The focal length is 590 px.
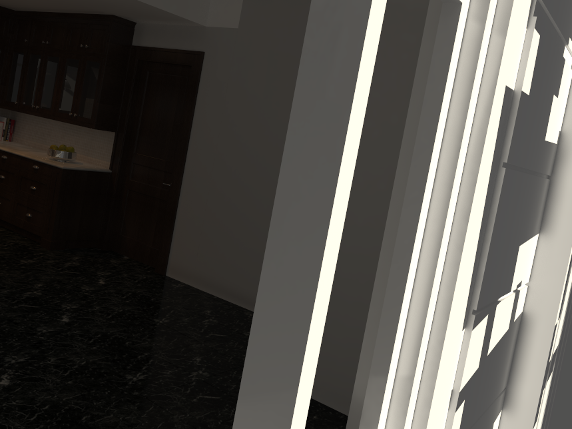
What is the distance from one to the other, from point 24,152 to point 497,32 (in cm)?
620

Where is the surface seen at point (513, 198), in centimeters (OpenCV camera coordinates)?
(87, -6, 223)

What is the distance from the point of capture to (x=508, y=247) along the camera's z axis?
2344 millimetres

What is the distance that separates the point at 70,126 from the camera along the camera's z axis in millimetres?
7175

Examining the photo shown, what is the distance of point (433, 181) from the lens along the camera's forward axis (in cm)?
188

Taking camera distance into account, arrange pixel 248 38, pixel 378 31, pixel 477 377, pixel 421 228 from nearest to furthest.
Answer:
pixel 378 31, pixel 421 228, pixel 477 377, pixel 248 38

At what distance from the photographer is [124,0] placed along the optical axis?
528cm

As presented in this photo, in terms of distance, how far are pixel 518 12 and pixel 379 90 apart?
1742 mm

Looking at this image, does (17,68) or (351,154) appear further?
(17,68)

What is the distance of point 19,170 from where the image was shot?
22.0 feet

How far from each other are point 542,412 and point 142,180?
4688 millimetres

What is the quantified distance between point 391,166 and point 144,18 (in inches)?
148

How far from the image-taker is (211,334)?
472 centimetres

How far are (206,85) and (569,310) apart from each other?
12.9 ft

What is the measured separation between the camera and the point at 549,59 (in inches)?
89.4

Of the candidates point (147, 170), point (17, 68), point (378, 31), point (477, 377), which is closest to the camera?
point (378, 31)

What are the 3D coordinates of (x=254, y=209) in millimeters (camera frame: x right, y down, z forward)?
(-298, -49, 5500)

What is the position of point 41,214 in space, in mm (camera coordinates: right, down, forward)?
(-2658, -7, 6454)

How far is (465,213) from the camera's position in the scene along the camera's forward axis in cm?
190

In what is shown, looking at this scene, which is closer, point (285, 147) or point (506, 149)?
point (285, 147)

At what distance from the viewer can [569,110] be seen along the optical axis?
2806 millimetres

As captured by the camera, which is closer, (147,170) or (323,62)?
(323,62)

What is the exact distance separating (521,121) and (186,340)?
3137mm
